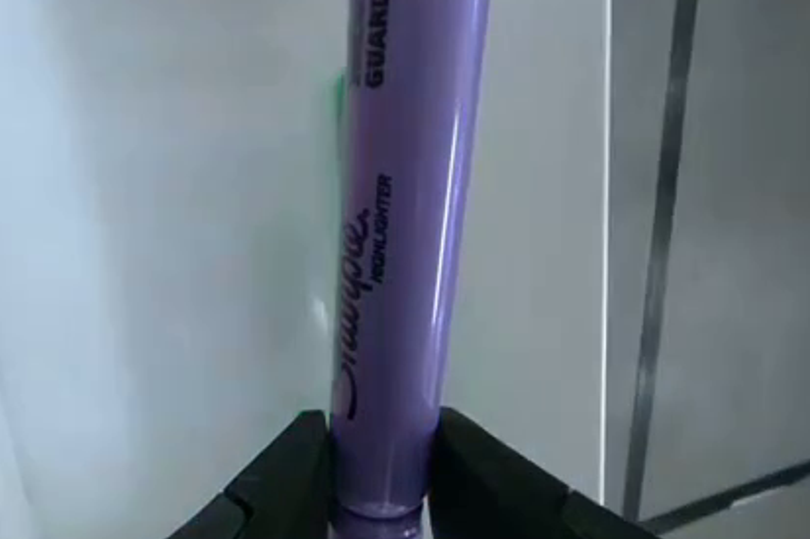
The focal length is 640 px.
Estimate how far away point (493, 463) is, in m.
0.083
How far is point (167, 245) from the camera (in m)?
0.176
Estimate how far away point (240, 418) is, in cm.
19.8
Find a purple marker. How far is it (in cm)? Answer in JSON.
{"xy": [416, 10], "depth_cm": 7.7}
